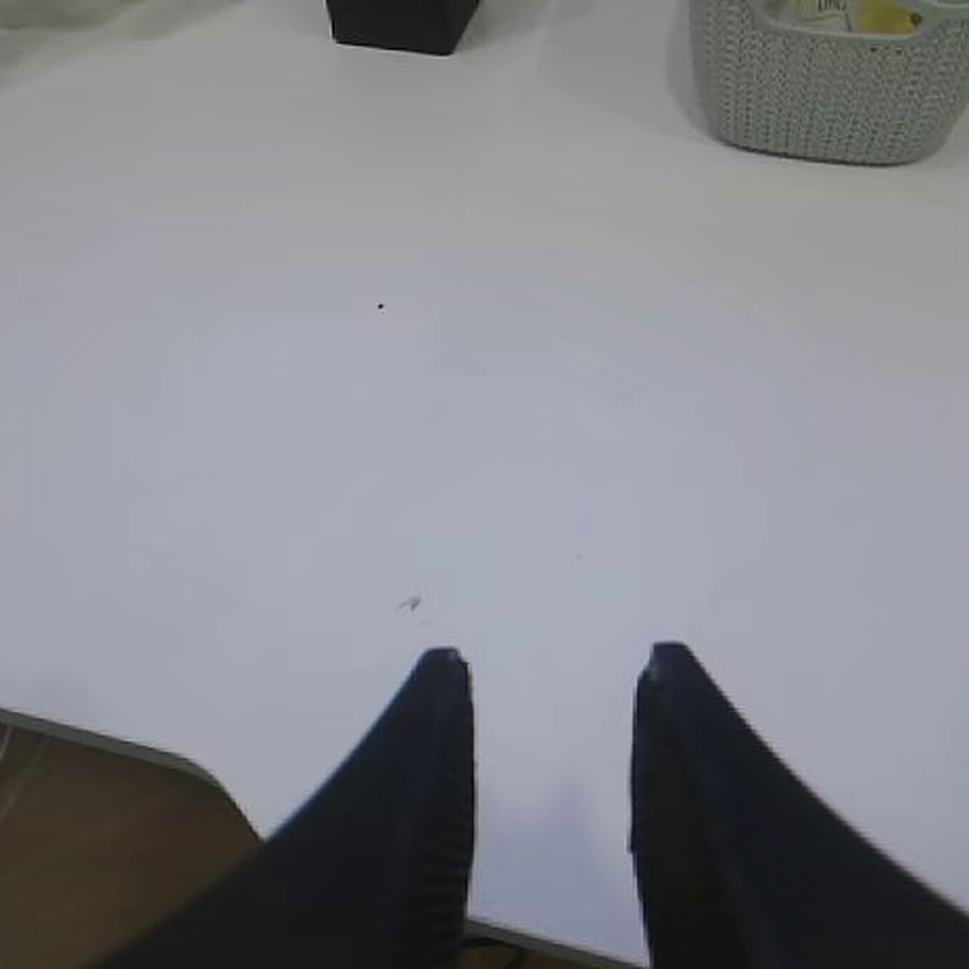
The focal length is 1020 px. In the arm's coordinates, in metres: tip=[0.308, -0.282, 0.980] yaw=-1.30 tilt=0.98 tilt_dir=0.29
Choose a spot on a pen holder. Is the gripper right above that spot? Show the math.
Pen holder: pixel (788, 88)
Spot straight below the gripper: (563, 924)
Gap right in the picture: about 0.115 m
Gap up in the picture: about 0.362 m
Picture right, in the arm's axes = (cos(yaw), sin(yaw)) = (cos(-1.30), sin(-1.30)) = (0.267, -0.964)
Picture up, in the arm's axes = (-sin(yaw), cos(yaw)) = (0.964, 0.267)
Move = gap right * picture right + gap up * picture up = 0.115 * (0.267, -0.964) + 0.362 * (0.964, 0.267) = (0.380, -0.014) m
New position = tip + move = (0.308, -0.282) + (0.380, -0.014) = (0.688, -0.296) m
Distance to move = sqrt(0.380^2 + (-0.014)^2) = 0.380 m
Lined up (within 0.02 m)? 0.380 >= 0.02, so no
